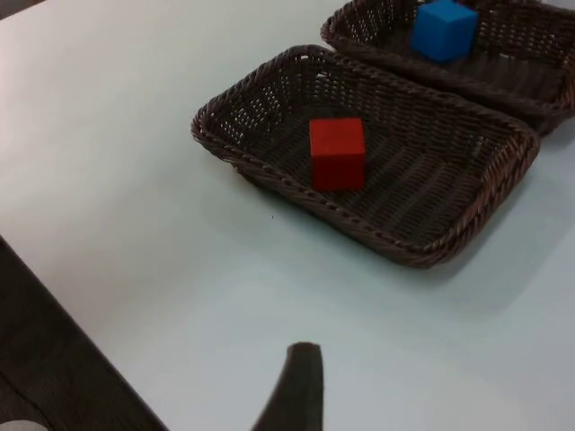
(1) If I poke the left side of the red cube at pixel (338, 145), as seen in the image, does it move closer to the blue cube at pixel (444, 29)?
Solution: yes
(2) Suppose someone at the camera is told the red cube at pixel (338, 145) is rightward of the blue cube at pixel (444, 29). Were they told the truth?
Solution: no
